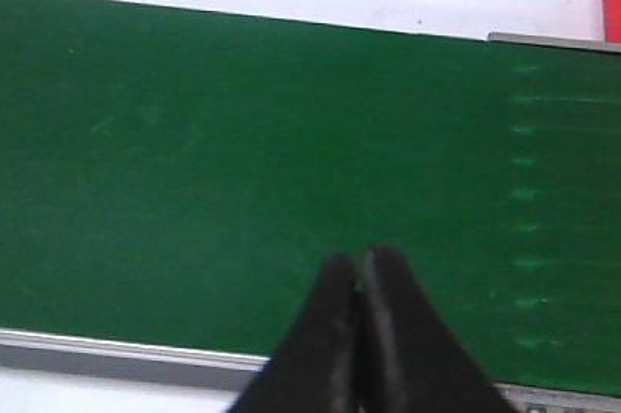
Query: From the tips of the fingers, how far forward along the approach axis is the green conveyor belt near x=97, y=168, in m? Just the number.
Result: 0.175
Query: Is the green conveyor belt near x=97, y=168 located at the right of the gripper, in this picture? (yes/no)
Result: no
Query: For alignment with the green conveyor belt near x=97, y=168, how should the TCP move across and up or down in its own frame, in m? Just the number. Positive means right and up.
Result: -0.108, -0.059
